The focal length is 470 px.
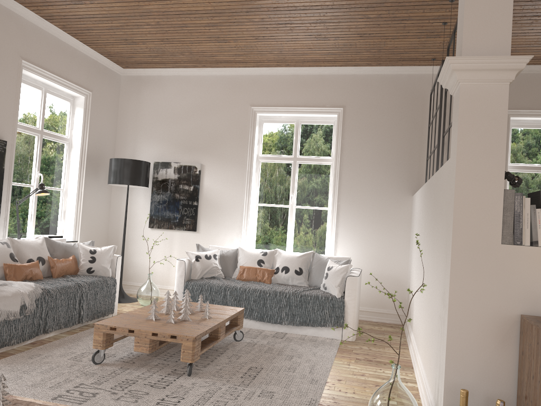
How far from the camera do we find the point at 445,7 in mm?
4118

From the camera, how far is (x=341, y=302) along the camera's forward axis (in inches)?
181

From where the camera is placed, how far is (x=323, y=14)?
4407 mm

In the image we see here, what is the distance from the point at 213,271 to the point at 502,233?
3.44m

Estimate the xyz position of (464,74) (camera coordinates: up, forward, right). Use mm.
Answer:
(649, 2364, 977)

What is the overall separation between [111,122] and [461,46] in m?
5.14

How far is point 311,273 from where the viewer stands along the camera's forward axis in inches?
202

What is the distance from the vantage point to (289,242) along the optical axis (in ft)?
20.1

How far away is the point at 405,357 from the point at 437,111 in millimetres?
2350

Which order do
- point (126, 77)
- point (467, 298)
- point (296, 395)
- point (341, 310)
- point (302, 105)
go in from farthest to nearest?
1. point (126, 77)
2. point (302, 105)
3. point (341, 310)
4. point (296, 395)
5. point (467, 298)

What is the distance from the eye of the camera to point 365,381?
11.2 feet

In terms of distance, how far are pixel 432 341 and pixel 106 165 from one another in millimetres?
4972

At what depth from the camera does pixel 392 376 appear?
8.36 feet

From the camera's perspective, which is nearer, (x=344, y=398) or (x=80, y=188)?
(x=344, y=398)

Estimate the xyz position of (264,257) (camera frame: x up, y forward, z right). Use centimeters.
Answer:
(-62, 530, -6)

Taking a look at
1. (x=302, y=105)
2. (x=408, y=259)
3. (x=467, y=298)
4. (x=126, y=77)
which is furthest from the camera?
(x=126, y=77)

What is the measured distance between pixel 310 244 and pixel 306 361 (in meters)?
2.43

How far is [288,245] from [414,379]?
9.32 ft

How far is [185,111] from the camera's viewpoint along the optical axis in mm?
6364

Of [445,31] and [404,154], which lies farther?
[404,154]

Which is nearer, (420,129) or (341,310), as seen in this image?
(341,310)

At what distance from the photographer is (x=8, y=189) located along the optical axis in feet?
15.6

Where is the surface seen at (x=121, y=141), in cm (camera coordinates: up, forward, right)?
(86, 657, -209)
